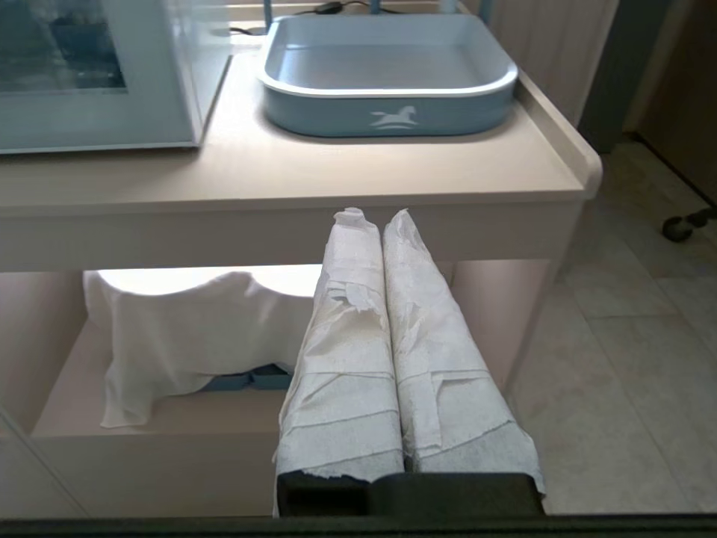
Q1. I want to know how far the spot at (114, 144) is from the camera. (Unit: cm)
A1. About 55.4 cm.

Q2. I want to know how far the door at (30, 127) is from the camera. (Unit: cm)
A2. About 53.4 cm.

Q3. I want to know how far the spot at (645, 408) is from the camera. (Unit: cm)
A3. About 136.0 cm.

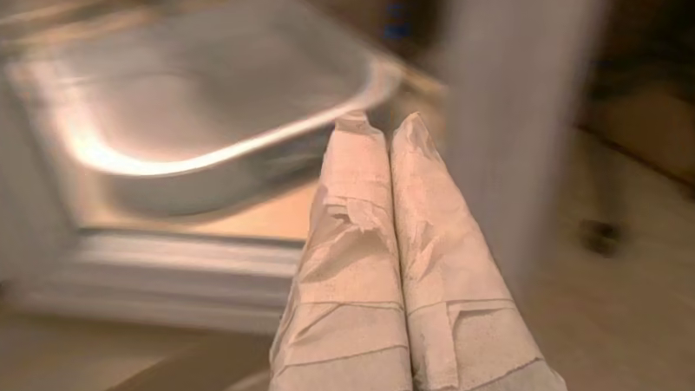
Q4. I want to know how far the spot at (1, 125) is from the camera. (Unit: cm)
A4. About 33.5 cm.

Q5. I want to know how far the spot at (222, 119) is from the camera. (Unit: cm)
A5. About 65.8 cm.

Q6. I want to know how far the spot at (645, 318) is from the camera. (Unit: cm)
A6. About 157.8 cm.

